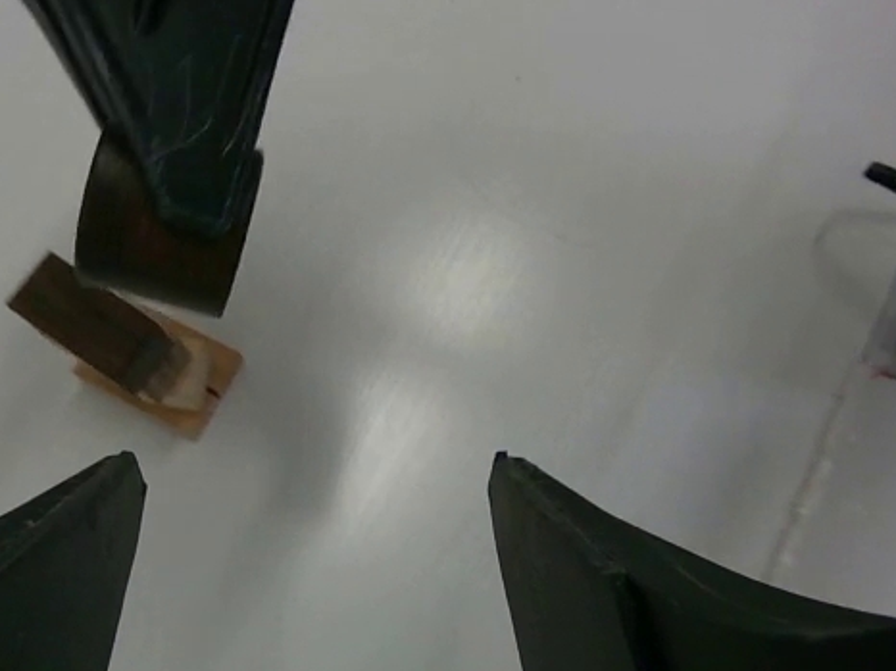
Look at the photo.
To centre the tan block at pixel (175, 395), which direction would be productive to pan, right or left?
left
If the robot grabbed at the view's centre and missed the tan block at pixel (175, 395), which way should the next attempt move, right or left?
left
